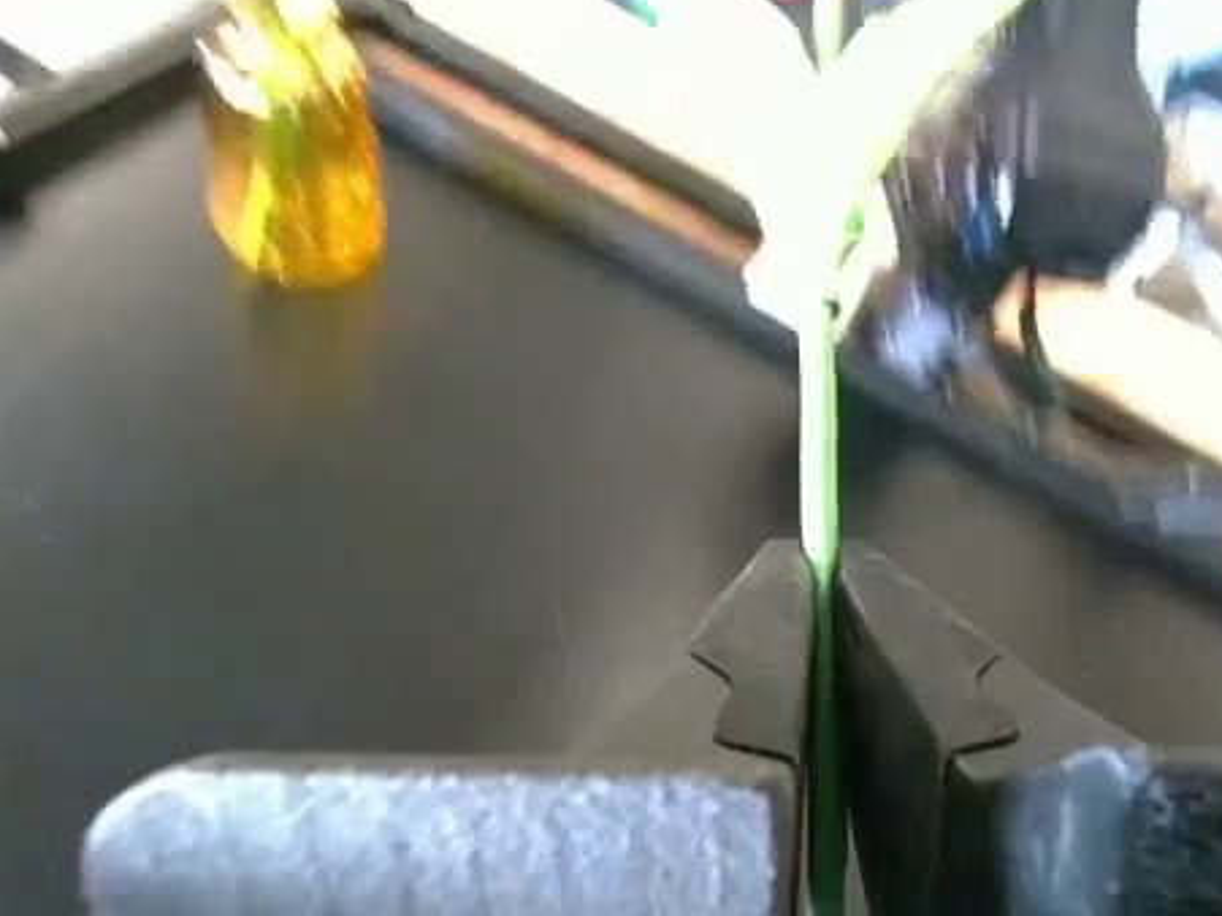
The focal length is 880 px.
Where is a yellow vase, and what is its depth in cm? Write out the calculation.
Pixel: (291, 182)
Edges: (209, 137), (374, 128)
Size in the image = sqrt((374 - 209)**2 + (137 - 128)**2) = 165 px
True size ~ 6.0 cm
Distance from the camera = focal length * true size / size in the image = 880 * 6.0 / 165 = 32.0 cm
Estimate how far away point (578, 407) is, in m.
0.380
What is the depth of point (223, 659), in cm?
28.1
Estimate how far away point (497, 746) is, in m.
0.292
